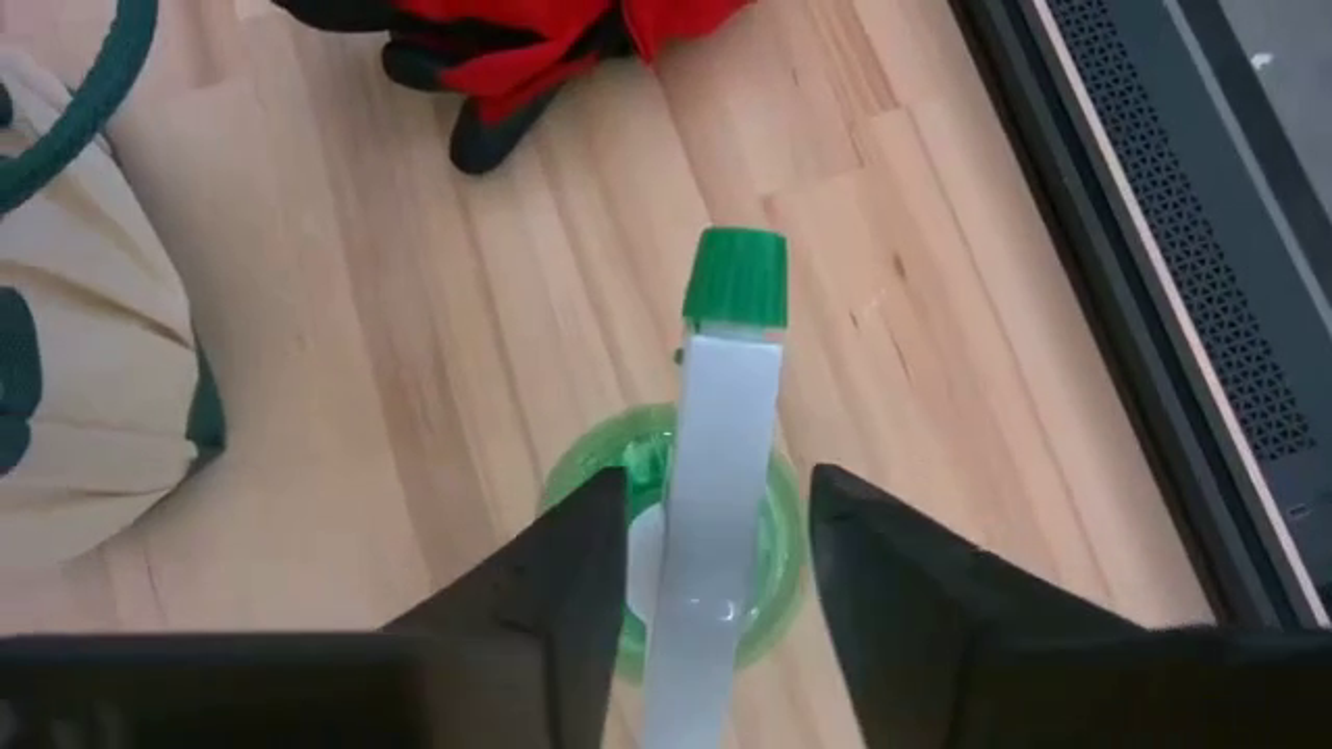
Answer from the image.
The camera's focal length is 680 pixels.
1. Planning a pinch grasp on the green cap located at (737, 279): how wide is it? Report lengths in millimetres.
14 millimeters
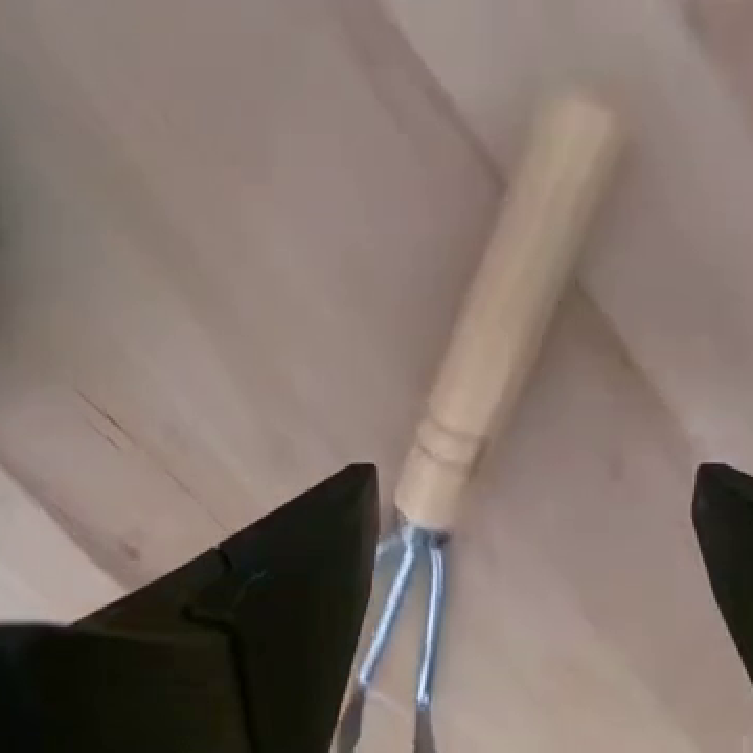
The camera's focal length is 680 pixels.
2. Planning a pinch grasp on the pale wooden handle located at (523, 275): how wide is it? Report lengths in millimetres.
17 millimeters
